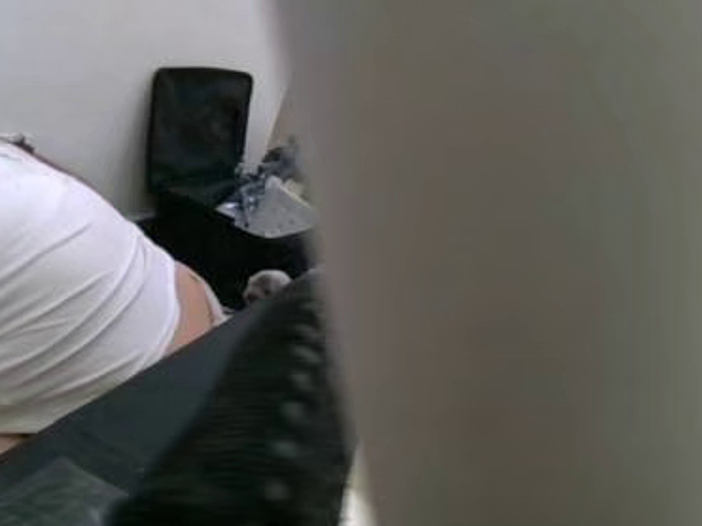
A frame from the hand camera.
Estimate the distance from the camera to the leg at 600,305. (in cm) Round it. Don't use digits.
Six centimetres.
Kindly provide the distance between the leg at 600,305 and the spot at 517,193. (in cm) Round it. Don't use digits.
One centimetre.
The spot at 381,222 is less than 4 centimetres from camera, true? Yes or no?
No.
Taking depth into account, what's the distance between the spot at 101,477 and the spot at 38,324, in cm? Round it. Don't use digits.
Fifty-four centimetres.
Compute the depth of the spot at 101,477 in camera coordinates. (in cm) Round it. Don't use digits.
Thirty-five centimetres.
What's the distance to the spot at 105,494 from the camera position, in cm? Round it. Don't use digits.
Thirty-four centimetres.
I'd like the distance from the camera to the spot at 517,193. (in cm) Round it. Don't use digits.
Six centimetres.
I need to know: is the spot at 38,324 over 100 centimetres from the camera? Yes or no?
No.
